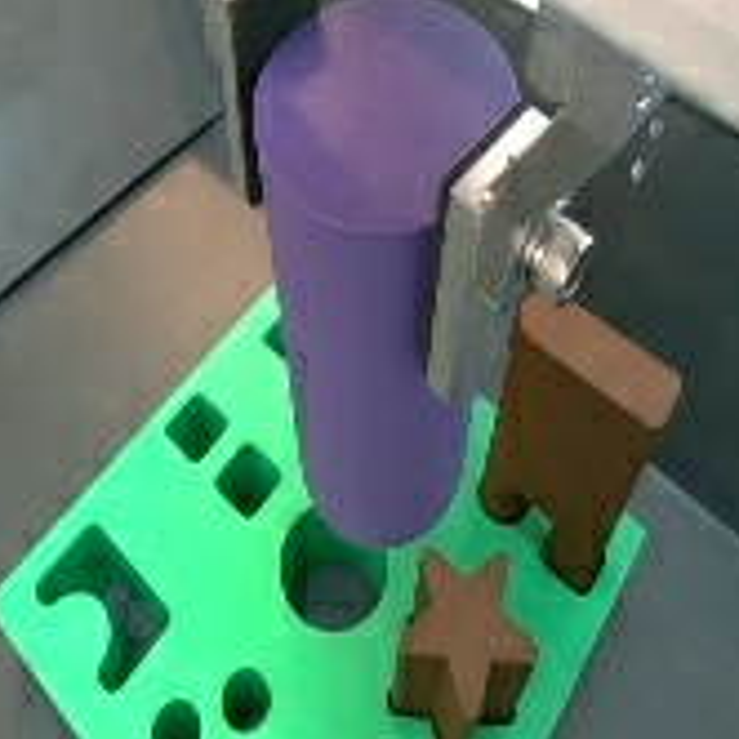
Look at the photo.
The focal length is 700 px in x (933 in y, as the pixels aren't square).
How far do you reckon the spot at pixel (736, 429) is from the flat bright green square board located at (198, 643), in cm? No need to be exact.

29 centimetres

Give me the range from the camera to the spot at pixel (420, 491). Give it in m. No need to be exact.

0.18 metres

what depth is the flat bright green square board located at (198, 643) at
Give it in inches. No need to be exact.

12 inches

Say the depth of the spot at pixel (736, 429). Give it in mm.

385 millimetres

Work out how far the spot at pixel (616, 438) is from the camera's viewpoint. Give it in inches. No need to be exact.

11 inches

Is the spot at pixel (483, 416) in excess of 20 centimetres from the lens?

yes

